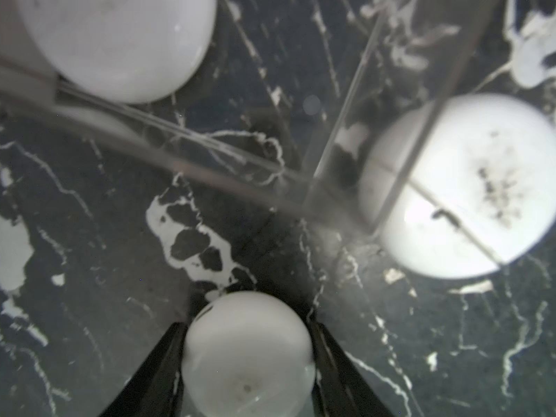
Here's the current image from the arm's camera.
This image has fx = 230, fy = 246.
What's the depth to the spot at pixel (153,201)?
8 centimetres
The spot at pixel (348,26) is how far from the camera?
7 centimetres
I want the one farther from the camera, the spot at pixel (205,264) or the spot at pixel (497,217).
the spot at pixel (205,264)
the depth at the spot at pixel (376,136)?
8 centimetres
Using depth, how far is the spot at pixel (318,339) from the spot at pixel (464,308)?
6 centimetres
Estimate depth: the spot at pixel (464,308).
10 centimetres
Give an estimate of the distance between the spot at pixel (348,26) and the spot at pixel (376,136).
3 centimetres
